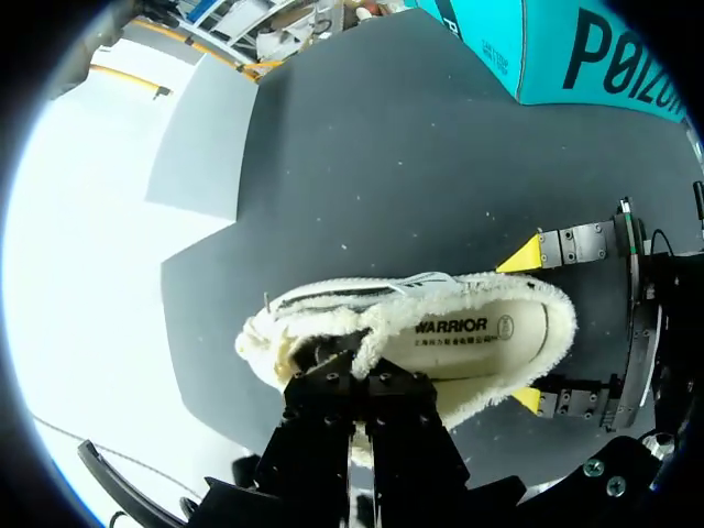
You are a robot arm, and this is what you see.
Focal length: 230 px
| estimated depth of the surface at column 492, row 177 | 15.5 centimetres |
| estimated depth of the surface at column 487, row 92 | 15.0 centimetres |
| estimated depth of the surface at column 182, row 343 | 37.2 centimetres |
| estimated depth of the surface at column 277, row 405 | 24.2 centimetres |
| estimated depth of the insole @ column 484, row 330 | 13.6 centimetres |
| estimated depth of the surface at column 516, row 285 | 10.8 centimetres |
